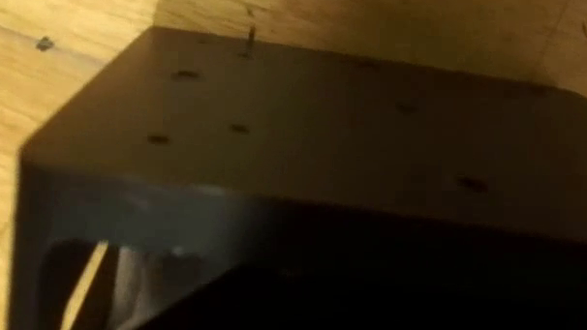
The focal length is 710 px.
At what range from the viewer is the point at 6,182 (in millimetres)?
231

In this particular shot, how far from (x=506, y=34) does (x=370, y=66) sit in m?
0.045

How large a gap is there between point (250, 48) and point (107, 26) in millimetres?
47

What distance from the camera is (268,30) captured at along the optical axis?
0.726 feet

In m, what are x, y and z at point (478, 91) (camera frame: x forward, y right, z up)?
(0.209, 0.054, 0.022)

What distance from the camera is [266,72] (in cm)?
17.9

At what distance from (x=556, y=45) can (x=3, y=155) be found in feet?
0.594

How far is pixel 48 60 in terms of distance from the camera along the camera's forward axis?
22.0 centimetres

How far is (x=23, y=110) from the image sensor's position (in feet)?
0.737

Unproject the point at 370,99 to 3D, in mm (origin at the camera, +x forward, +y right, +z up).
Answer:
(167, 18, 16)

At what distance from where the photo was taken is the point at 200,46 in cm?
20.4

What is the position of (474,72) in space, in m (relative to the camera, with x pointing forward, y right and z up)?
(0.229, 0.058, 0.030)

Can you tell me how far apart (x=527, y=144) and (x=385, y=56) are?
84 mm

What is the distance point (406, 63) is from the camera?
8.94 inches

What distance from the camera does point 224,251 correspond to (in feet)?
0.308

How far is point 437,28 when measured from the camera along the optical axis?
0.733ft
